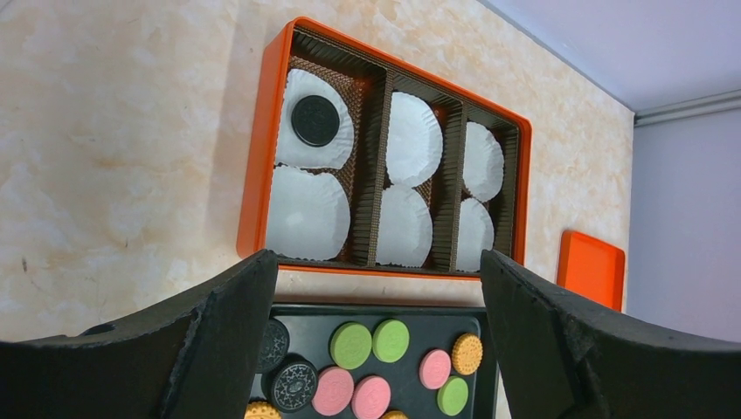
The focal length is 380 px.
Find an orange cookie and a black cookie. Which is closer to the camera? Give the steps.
Orange cookie: at (467, 355), depth ≈ 45.9 cm
Black cookie: at (273, 349), depth ≈ 32.1 cm
Comparison: 32.1 < 45.9
Closer to the camera: black cookie
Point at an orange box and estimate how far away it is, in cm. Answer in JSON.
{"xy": [309, 45], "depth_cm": 32.9}
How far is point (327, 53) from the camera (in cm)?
34.0
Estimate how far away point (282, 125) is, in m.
0.337
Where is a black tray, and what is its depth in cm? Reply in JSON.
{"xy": [312, 320], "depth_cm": 35.6}
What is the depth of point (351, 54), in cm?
34.0
